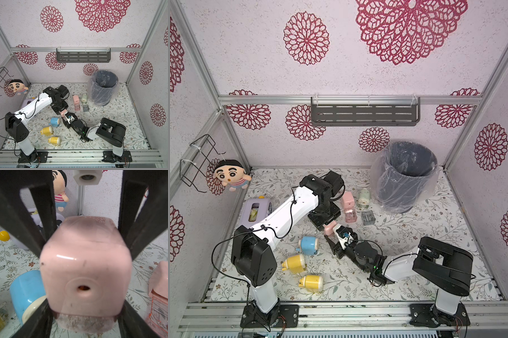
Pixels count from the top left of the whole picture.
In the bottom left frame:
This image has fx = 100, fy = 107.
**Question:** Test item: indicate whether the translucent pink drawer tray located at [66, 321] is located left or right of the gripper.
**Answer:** Left

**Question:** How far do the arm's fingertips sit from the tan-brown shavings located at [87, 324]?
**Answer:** 1.9 centimetres

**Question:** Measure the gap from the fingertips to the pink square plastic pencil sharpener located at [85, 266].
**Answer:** 6.1 centimetres

